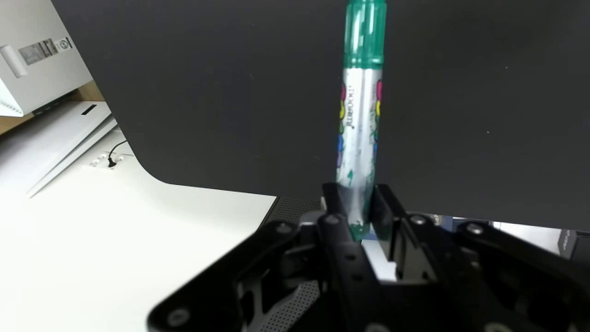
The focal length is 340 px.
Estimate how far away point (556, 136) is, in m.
0.334
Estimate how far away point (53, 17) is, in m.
1.205
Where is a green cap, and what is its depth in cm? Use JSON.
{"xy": [363, 36], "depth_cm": 14.9}
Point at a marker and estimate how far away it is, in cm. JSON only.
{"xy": [351, 159], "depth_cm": 16.1}
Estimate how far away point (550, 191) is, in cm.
37.0
